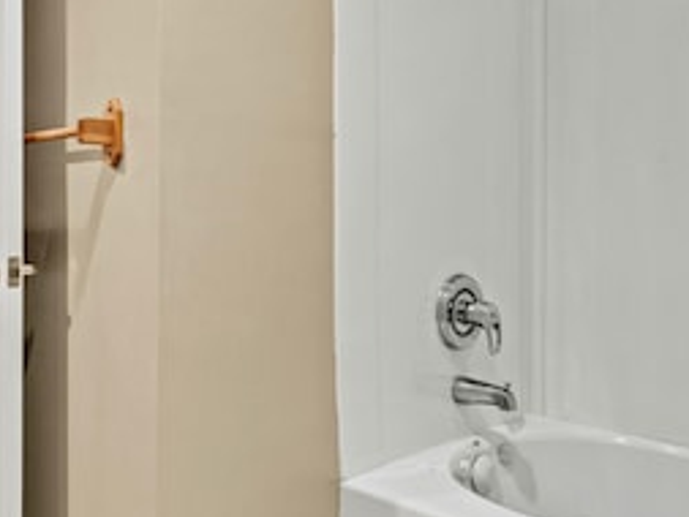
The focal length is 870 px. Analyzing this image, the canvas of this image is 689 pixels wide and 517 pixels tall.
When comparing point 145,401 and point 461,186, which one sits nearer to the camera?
point 145,401

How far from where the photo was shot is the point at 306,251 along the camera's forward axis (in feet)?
5.98

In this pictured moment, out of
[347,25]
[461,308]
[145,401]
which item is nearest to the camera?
[145,401]

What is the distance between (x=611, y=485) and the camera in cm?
235

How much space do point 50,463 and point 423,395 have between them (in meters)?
0.87

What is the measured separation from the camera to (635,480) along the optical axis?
91.1 inches

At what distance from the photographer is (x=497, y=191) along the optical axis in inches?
94.3

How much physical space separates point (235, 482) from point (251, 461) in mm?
56

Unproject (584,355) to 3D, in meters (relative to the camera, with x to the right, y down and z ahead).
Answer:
(0.61, 0.25, 2.48)

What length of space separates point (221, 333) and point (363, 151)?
0.55 metres

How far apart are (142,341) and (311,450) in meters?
0.48

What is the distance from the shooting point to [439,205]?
7.16 ft

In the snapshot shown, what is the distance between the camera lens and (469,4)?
2.25 meters

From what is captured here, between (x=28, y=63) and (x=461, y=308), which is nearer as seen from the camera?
(x=28, y=63)

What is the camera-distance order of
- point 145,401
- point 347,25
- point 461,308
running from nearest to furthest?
point 145,401 < point 347,25 < point 461,308

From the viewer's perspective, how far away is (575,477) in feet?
7.78

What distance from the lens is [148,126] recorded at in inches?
60.3

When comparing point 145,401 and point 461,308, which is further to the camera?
point 461,308

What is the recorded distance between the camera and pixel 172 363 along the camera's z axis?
156 centimetres

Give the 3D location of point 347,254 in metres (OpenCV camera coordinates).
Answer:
(0.00, -0.01, 1.91)

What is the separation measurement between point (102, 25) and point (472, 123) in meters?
1.03

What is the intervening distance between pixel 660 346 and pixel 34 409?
153cm

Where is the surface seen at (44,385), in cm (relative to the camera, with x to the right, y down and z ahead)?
(-65, 28, 184)
